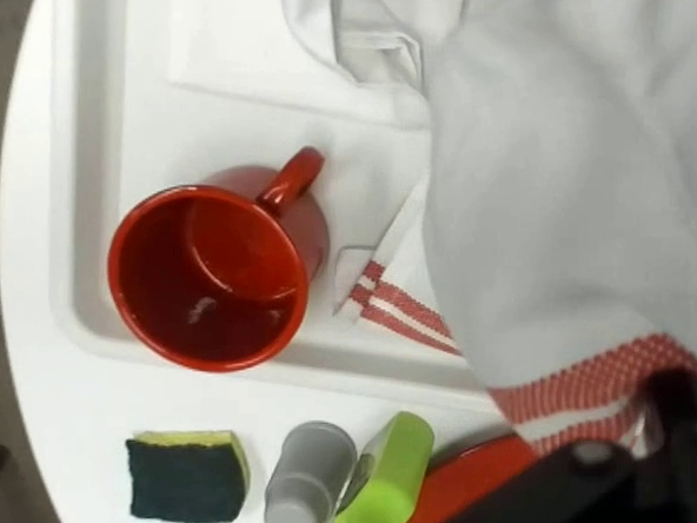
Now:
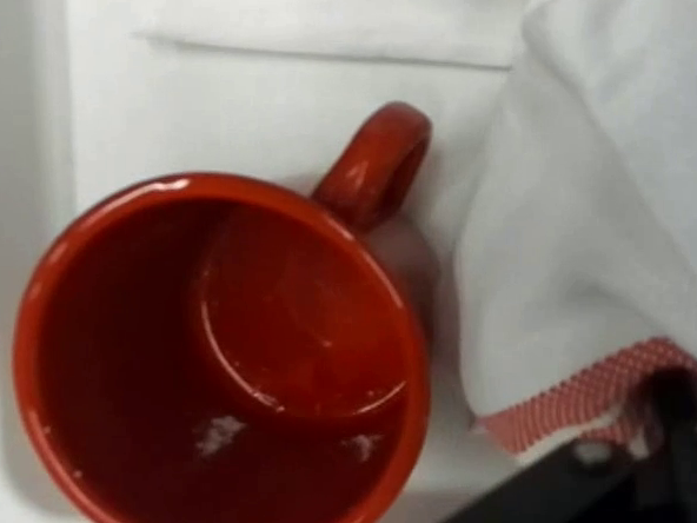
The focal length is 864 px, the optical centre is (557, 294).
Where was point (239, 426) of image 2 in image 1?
[212, 301]
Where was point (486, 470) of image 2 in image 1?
[344, 337]
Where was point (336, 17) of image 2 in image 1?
[279, 85]
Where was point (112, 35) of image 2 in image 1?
[150, 75]
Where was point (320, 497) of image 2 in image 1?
[251, 341]
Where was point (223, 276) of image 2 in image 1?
[203, 215]
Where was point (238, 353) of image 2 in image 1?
[208, 258]
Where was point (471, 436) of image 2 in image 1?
[337, 317]
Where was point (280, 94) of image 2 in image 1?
[244, 120]
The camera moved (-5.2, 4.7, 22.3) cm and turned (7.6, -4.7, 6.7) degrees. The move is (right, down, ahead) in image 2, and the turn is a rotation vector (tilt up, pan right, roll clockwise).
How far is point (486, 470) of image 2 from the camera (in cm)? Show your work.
Match in image 1: (344, 337)
Lens distortion: small
Without the rotation = (344, 337) rotated by (-7.6, 4.7, -6.7) degrees = (428, 472)
Disparity in x = 428 − 486 = -58 px
Pixels from centre = 428 − 557 = -129 px
Depth = (focal length × move right − pixels from centre × move ahead) ÷ disparity = (864 × (-5.2) − (-129) × 22.3) ÷ (-58) = (-4492.8 − (-2876.7)) ÷ (-58) = -1616.1 ÷ (-58) = 27.9 cm
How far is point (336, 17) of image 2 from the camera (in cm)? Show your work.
Match in image 1: (279, 85)
Lens distortion: small
Without the rotation = (279, 85) rotated by (-7.6, 4.7, -6.7) degrees = (345, 234)
Disparity in y = 234 − 17 = 217 px
Pixels from centre = 234 − 294 = -60 px
Depth = (focal length × move down − pixels from centre × move ahead) ÷ disparity = (864 × 4.7 − (-60) × 22.3) ÷ 217 = (4060.8 − (-1338)) ÷ 217 = 5398.8 ÷ 217 = 24.9 cm
